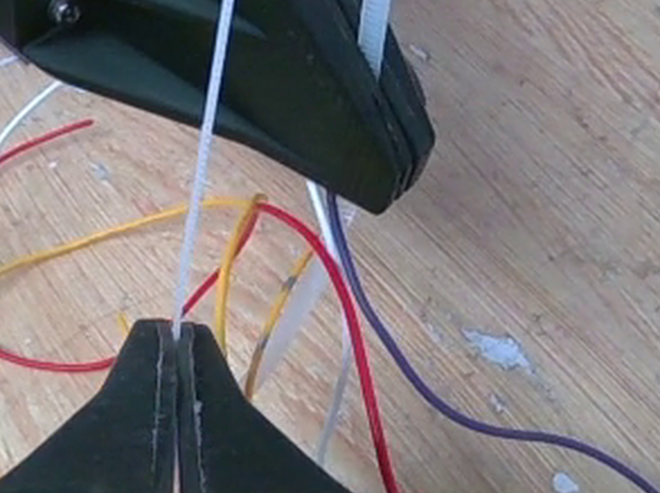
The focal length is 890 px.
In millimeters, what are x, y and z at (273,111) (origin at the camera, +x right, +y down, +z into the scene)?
(-10, -24, 159)

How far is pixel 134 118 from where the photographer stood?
27.6 cm

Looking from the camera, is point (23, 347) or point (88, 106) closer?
point (23, 347)

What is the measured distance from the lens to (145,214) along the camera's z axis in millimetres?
254

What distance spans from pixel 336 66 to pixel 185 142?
0.129m

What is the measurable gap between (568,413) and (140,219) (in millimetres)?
125

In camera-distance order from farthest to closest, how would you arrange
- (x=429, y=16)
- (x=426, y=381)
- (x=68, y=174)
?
(x=429, y=16), (x=68, y=174), (x=426, y=381)

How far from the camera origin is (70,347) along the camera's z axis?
230 millimetres

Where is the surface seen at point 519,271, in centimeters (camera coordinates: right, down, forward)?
(4.7, 0.6, 23.5)

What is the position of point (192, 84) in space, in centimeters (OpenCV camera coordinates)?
(-2.6, -3.1, 16.5)

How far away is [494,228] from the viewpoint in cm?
24.3

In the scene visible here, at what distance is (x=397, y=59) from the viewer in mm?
156

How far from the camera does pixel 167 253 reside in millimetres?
245

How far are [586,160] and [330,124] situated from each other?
12.1cm

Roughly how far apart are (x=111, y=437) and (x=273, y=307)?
143 mm

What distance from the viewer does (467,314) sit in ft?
0.750

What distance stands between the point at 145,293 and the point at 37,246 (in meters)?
0.039

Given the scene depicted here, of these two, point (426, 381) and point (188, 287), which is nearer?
point (426, 381)

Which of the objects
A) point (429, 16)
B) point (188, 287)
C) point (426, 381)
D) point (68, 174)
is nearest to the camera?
point (426, 381)

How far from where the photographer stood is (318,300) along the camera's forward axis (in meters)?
0.233

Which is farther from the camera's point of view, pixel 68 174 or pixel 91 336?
pixel 68 174

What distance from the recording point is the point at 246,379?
0.221 metres

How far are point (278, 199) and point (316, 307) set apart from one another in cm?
3.8
